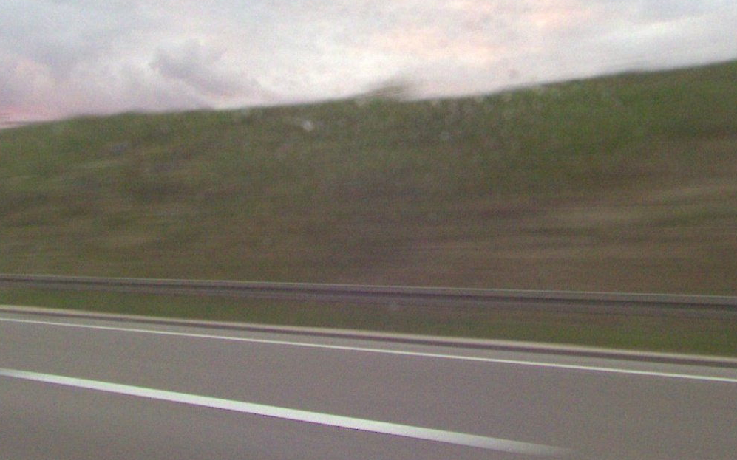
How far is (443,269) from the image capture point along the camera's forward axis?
1561 centimetres

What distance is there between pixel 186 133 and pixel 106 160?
3213 millimetres

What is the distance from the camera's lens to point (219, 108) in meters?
30.5

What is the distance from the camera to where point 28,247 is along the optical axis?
2380 cm

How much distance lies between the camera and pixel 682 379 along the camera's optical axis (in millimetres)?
7866

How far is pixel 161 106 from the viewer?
3146cm

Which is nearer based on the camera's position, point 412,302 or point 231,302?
point 412,302

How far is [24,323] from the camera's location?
1348cm

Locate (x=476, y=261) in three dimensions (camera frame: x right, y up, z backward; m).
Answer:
(2.29, -0.66, -15.44)

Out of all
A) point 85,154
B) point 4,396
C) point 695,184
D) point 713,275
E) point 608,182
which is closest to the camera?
point 4,396

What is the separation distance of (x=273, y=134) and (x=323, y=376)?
17.9 m

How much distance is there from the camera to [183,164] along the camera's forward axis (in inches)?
1008

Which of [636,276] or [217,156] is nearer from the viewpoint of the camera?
[636,276]

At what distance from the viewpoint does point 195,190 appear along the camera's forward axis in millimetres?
23293

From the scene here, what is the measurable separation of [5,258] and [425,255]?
1526 centimetres

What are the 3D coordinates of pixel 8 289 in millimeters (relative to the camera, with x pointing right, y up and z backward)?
(-10034, -1609, -20201)

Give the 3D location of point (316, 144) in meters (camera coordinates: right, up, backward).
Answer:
(-1.64, 2.62, -23.07)

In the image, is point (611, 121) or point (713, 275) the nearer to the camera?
point (713, 275)

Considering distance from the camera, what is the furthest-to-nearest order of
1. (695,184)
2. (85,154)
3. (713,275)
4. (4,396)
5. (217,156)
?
(85,154)
(217,156)
(695,184)
(713,275)
(4,396)

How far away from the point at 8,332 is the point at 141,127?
19464 mm

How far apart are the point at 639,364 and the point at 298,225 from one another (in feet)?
38.4

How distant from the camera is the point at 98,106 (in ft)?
117

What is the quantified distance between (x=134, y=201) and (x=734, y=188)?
18.1m
